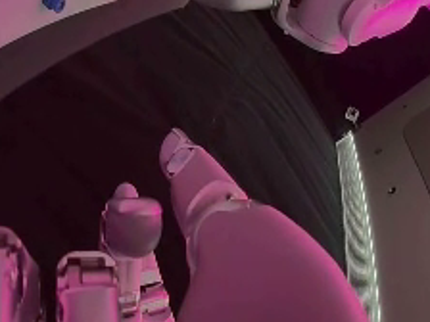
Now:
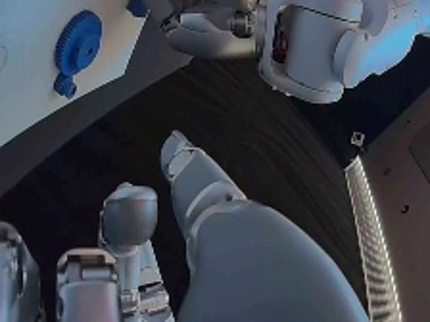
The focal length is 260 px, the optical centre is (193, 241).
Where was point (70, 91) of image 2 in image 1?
[58, 5]
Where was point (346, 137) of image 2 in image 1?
[341, 110]
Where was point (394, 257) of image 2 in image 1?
[377, 237]
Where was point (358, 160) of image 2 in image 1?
[350, 135]
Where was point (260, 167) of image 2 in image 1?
[251, 125]
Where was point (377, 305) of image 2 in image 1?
[356, 284]
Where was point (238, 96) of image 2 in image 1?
[236, 52]
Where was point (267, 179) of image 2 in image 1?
[257, 137]
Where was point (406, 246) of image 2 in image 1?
[389, 227]
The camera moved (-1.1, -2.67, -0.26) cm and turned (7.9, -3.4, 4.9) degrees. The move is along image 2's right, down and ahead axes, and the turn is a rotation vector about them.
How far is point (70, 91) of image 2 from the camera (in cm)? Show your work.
Match in image 1: (58, 5)
Lens distortion: too large to triangulate
Depth by eye: about 24.6 cm
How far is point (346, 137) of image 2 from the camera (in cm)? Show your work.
Match in image 1: (341, 110)
Lens distortion: too large to triangulate
Depth by eye: about 281.2 cm
